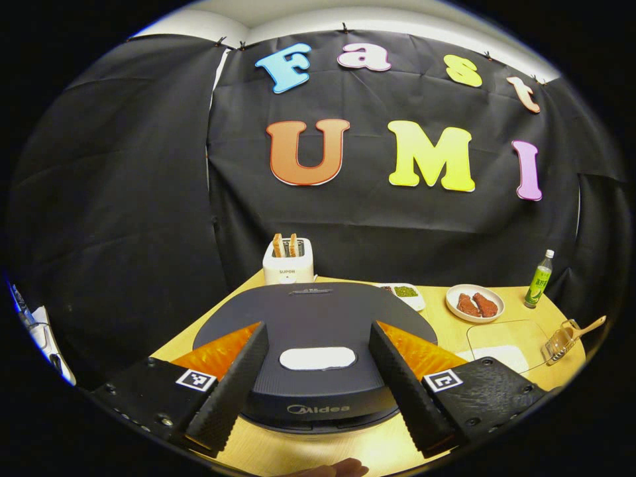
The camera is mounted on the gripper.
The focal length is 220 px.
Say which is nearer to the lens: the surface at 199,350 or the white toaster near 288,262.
surface at 199,350
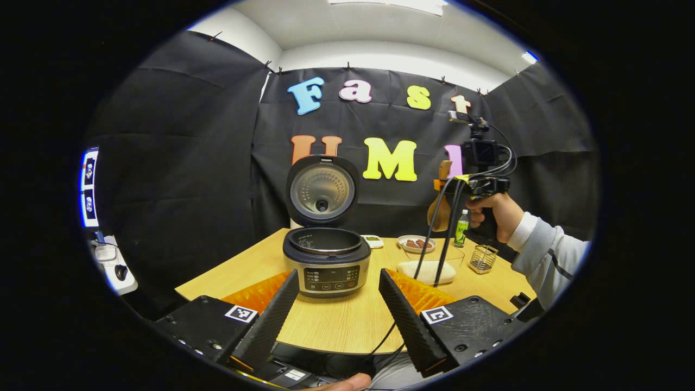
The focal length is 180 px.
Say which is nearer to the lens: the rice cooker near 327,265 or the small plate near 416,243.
rice cooker
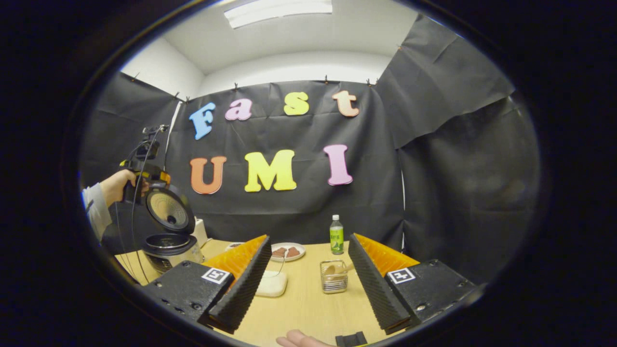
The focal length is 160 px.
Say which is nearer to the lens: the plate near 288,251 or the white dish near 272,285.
white dish
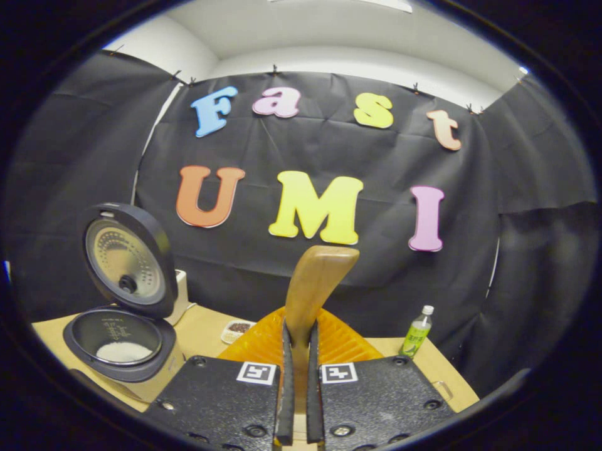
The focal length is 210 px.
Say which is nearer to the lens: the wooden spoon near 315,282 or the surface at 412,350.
wooden spoon near 315,282
